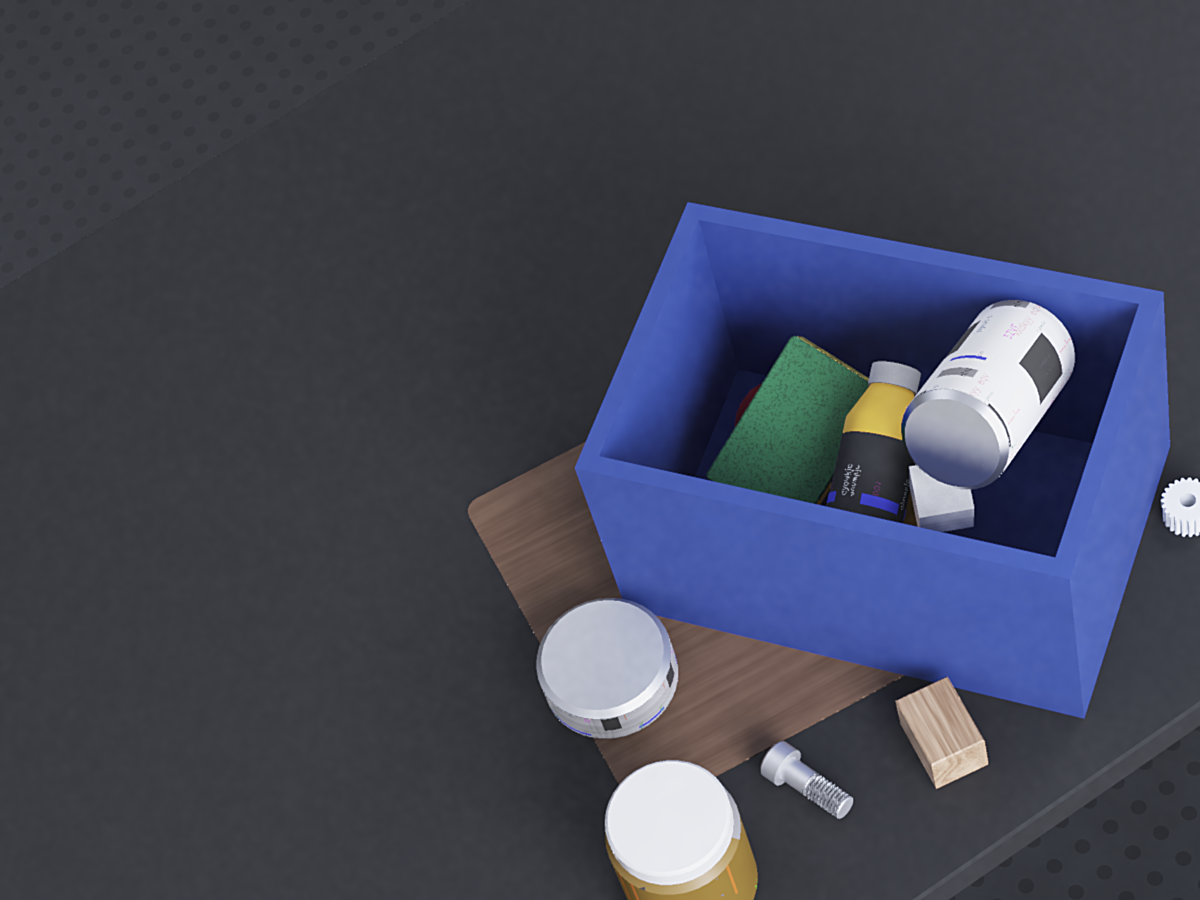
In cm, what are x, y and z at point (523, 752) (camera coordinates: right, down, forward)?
(-4.8, 18.9, 182.4)

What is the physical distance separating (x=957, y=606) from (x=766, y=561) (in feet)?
0.388

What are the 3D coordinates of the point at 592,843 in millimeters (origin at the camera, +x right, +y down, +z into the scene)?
(-5, 240, 1781)

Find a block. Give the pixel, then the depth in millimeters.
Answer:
(939, 504), 1712 millimeters

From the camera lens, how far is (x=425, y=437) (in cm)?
196.6

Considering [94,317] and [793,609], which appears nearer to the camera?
[793,609]

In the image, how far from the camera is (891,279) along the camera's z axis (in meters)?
1.784

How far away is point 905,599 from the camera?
1715 millimetres

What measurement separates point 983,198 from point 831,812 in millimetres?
471

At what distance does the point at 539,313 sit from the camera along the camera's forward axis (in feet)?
6.574

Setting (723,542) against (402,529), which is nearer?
(723,542)

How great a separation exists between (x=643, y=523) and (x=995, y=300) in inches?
9.91

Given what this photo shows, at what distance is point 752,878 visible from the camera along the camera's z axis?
67.92 inches

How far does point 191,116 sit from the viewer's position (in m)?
3.249

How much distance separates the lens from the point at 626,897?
1758 millimetres

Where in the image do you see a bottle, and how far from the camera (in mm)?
(876, 447), 1741 mm

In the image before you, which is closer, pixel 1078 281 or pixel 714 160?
pixel 1078 281

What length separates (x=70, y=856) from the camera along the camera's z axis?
1.844 m

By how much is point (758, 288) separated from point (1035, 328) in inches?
7.99
